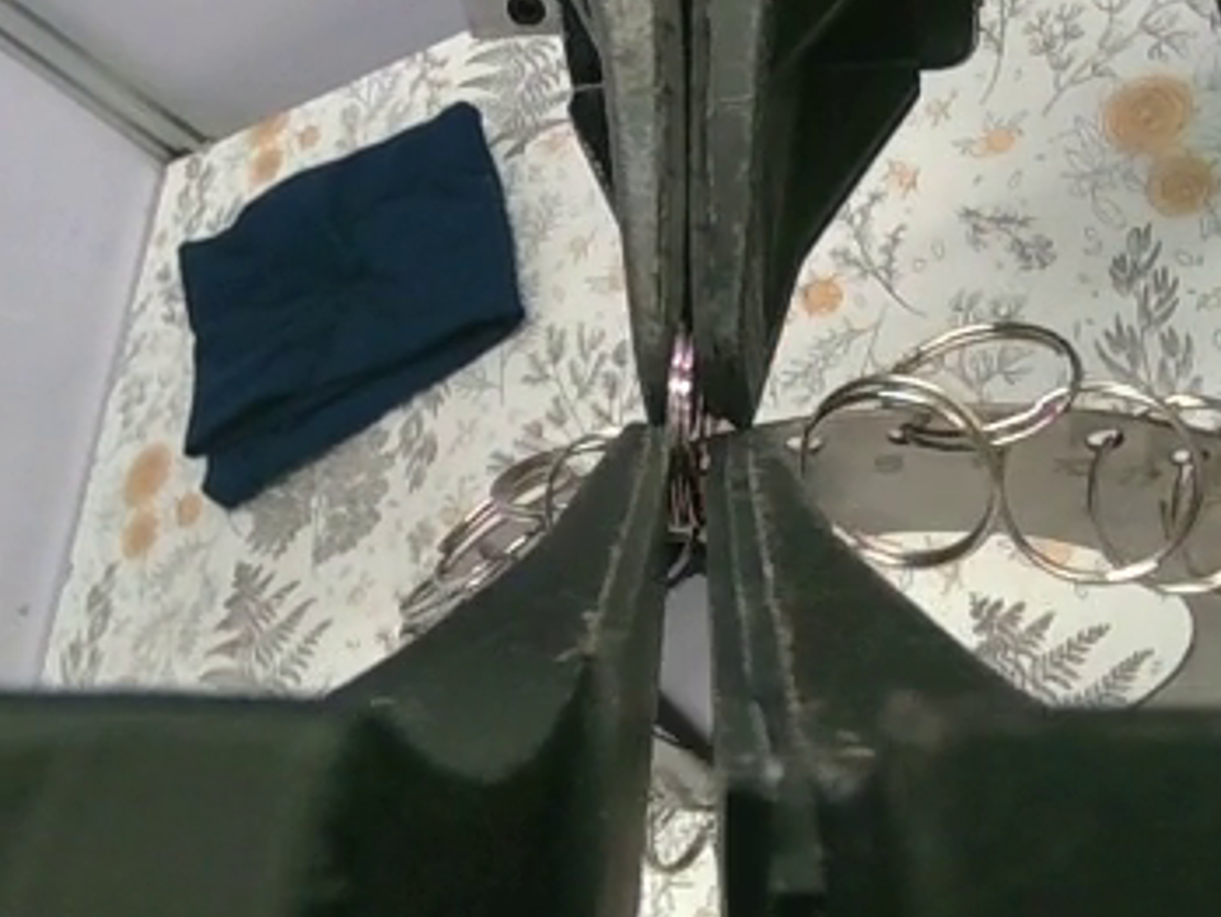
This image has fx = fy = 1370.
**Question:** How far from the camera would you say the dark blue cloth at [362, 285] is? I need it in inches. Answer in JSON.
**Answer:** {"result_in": 29.6}

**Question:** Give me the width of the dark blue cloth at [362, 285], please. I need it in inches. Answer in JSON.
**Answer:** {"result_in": 8.3}

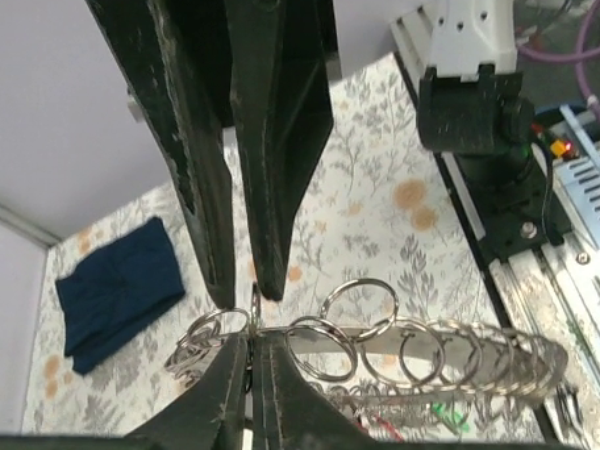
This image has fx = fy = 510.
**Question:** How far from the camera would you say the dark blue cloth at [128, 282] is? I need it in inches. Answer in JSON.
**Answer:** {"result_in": 29.6}

